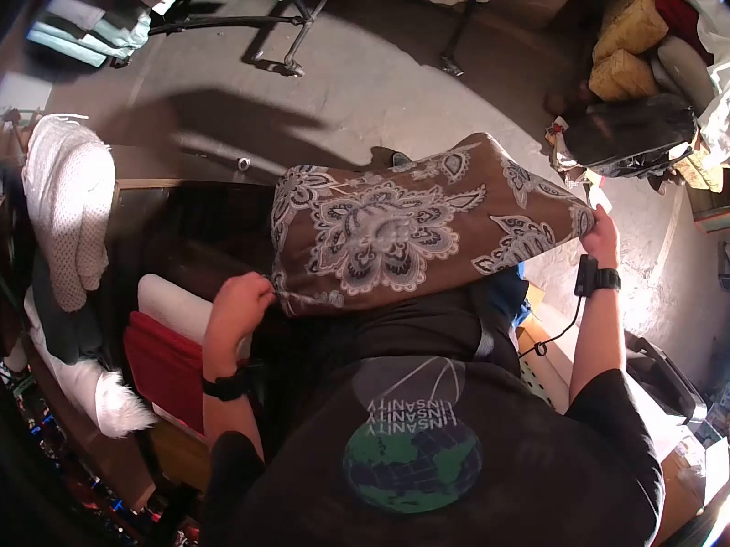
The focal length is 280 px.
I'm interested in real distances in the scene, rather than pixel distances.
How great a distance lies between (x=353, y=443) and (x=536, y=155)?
1275 mm

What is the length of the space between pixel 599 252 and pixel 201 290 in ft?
2.49

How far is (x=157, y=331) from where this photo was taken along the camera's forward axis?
407mm

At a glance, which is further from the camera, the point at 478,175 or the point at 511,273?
the point at 478,175

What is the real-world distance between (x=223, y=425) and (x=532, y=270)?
1.32 metres

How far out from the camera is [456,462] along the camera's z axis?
0.18 m

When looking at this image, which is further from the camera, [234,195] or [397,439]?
[234,195]

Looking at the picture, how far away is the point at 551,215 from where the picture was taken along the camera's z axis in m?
0.41

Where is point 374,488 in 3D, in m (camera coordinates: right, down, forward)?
(0.003, 0.173, 0.176)

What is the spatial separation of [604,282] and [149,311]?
0.83 meters

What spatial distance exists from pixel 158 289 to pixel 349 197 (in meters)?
0.43

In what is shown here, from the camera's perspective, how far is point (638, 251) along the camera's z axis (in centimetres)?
103.4

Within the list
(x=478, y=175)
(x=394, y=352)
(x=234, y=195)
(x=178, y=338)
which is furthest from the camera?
(x=234, y=195)

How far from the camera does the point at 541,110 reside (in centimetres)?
93.3

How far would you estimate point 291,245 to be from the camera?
0.47 metres

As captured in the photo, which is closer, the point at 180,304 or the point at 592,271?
the point at 592,271

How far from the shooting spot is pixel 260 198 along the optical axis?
3.403 ft

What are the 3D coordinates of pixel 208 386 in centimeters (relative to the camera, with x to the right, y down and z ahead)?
(-23.2, 16.6, 33.9)

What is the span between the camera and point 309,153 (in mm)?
1148

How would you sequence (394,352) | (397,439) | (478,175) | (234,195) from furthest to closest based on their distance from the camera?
1. (234,195)
2. (478,175)
3. (394,352)
4. (397,439)

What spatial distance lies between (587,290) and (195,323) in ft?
2.21

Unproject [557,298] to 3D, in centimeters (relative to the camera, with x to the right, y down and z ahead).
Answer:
(92.9, 13.2, 111.9)

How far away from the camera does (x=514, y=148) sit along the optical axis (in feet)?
3.25
